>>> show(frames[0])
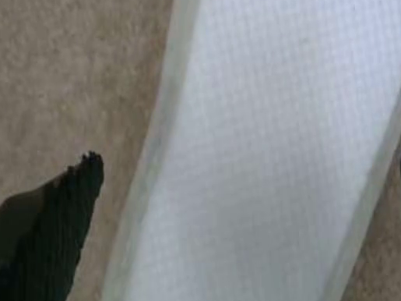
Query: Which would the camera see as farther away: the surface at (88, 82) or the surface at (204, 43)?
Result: Comparing the surface at (204, 43) and the surface at (88, 82), the more distant object is the surface at (88, 82).
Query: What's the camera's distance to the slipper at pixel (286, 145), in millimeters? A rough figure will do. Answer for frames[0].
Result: The distance from the camera to the slipper at pixel (286, 145) is 138 mm.
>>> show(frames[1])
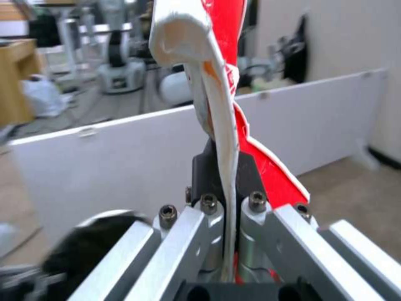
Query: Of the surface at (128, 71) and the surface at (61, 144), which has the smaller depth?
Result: Weighing the surface at (128, 71) against the surface at (61, 144) for camera distance, the nearer is the surface at (61, 144).
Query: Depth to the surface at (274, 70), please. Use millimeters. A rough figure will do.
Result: The camera sees the surface at (274, 70) at a depth of 1192 mm.
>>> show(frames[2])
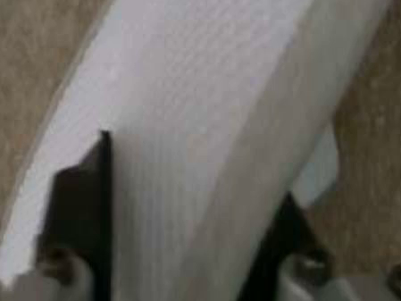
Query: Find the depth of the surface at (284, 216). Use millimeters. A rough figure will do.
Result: The surface at (284, 216) lies at roughly 99 mm from the camera.
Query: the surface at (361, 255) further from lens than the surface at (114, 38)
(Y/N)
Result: Y
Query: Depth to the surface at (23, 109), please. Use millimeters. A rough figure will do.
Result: The distance between the camera and the surface at (23, 109) comes out to 169 mm.
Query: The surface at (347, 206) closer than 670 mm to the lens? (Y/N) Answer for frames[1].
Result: N
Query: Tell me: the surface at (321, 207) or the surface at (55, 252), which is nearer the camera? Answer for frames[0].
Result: Weighing the surface at (321, 207) against the surface at (55, 252) for camera distance, the nearer is the surface at (55, 252).
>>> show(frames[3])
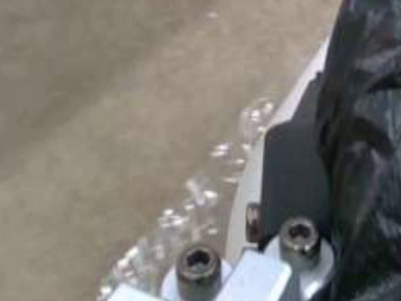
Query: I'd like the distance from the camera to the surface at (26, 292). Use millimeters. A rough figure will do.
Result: The distance between the lens and the surface at (26, 292) is 423 mm.
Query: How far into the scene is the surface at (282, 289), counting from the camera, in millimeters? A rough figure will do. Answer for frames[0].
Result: In camera coordinates, the surface at (282, 289) has a depth of 135 mm.
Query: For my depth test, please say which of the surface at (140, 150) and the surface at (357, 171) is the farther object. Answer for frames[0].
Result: Given the surface at (140, 150) and the surface at (357, 171), the farther one from the lens is the surface at (140, 150).
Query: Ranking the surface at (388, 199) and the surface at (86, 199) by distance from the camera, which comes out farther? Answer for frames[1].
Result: Given the surface at (388, 199) and the surface at (86, 199), the farther one from the lens is the surface at (388, 199).
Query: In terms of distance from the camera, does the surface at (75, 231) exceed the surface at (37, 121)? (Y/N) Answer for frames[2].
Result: N
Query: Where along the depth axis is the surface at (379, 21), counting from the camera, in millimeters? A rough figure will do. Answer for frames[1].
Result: The distance between the lens and the surface at (379, 21) is 1133 mm.
